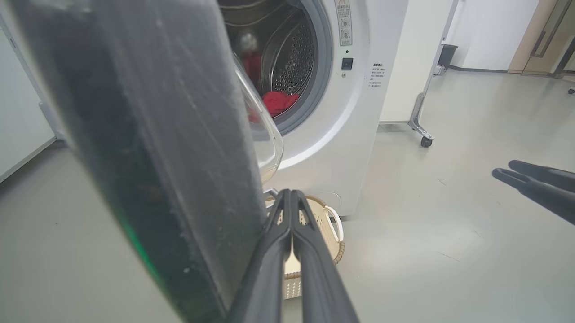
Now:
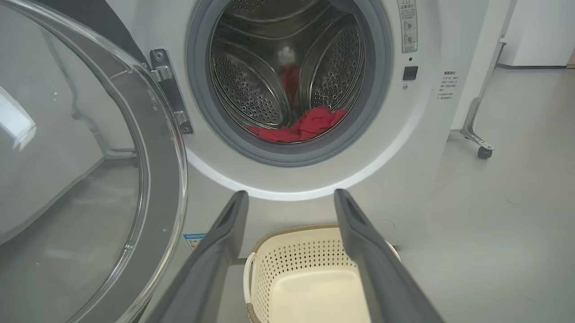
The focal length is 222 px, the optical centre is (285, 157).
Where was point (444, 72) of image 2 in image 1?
[374, 64]
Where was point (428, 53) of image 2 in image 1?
[361, 47]
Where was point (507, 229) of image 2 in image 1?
[436, 203]
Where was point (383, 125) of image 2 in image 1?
[327, 108]
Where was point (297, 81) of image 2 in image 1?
[259, 67]
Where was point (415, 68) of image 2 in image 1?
[351, 59]
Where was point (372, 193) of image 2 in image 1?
[319, 168]
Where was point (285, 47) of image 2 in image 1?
[248, 34]
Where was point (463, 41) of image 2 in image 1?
[388, 39]
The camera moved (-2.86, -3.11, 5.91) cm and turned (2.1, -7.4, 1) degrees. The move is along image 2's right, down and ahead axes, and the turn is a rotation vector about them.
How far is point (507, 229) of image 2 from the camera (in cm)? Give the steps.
In image 1: (436, 203)
Lens distortion: too large to triangulate
Depth by eye ≈ 59.3 cm
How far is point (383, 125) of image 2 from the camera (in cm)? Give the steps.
In image 1: (327, 108)
Lens distortion: small
Without the rotation = (327, 108) rotated by (-2.1, 7.4, -1) degrees = (356, 114)
Disparity in x = 356 - 383 = -27 px
Pixels from centre = 356 - 285 = 71 px
Depth = (focal length · move right - pixels from centre · move ahead) / disparity = (222 · (-2.86) - 71 · 5.91) / (-27) = (-634.92 - 419.61) / (-27) = -1054.53 / (-27) = 39.1 cm
